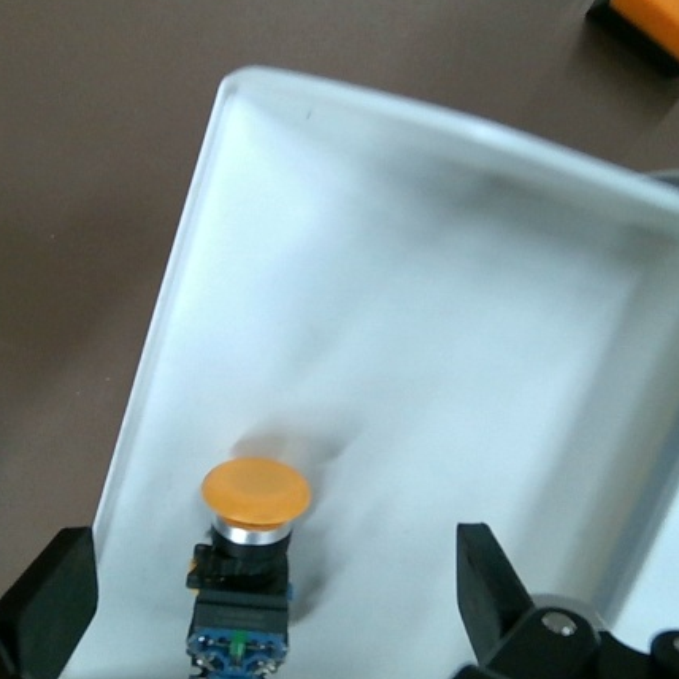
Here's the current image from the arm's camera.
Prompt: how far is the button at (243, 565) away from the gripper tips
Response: Approx. 74 mm.

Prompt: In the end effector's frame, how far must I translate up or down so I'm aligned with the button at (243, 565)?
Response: Down: 42 mm.

